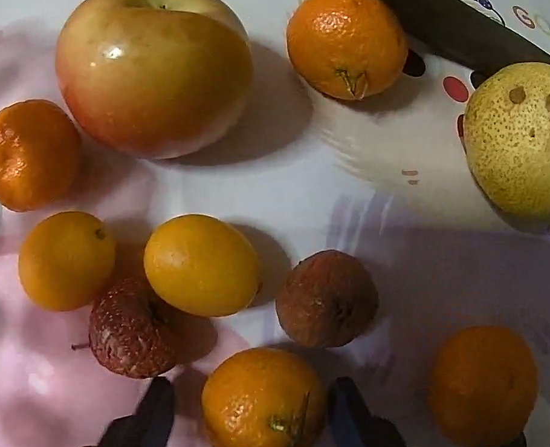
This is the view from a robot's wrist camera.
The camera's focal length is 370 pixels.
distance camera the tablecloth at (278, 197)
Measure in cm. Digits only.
13.1
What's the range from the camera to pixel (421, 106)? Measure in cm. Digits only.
14.8
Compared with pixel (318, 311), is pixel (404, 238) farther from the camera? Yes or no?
Yes.
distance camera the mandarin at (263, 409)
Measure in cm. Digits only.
8.8
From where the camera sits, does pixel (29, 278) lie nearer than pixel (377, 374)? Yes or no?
Yes.
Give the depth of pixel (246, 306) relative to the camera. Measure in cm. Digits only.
10.9
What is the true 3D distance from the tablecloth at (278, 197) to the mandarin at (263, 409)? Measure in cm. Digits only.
7.1
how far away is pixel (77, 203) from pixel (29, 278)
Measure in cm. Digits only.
3.9
